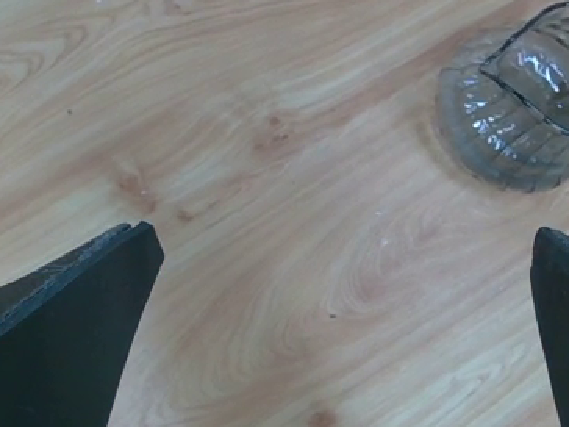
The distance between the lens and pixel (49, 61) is 40 cm.
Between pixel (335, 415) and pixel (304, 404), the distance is 2 cm.
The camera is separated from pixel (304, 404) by 39 cm.
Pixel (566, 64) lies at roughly 38 cm from the camera.
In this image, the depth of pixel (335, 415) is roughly 40 cm.
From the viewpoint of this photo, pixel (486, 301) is 41 cm away.
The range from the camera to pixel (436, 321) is 41 cm.
